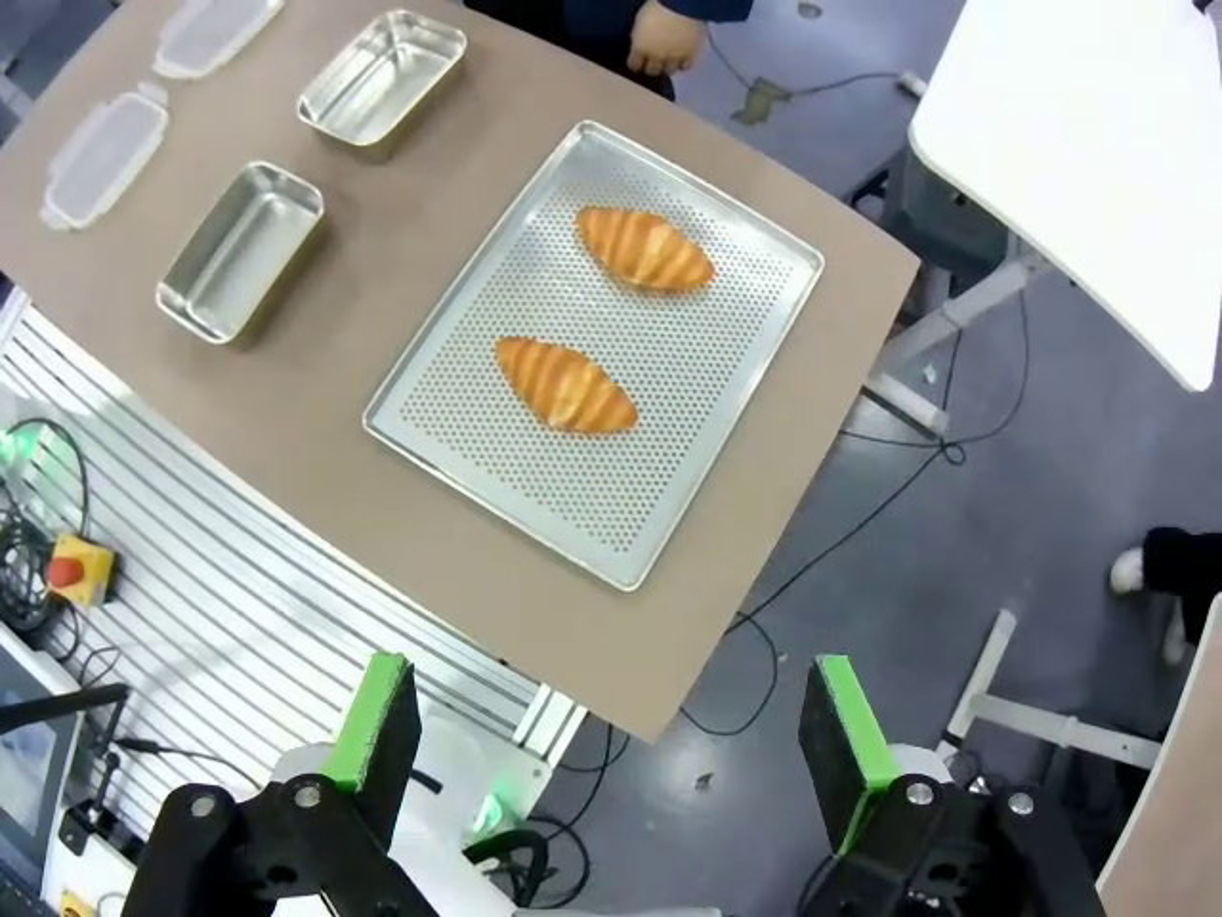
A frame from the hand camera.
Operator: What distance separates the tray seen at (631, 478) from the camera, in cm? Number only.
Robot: 65.3
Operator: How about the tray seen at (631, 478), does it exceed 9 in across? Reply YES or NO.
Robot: YES
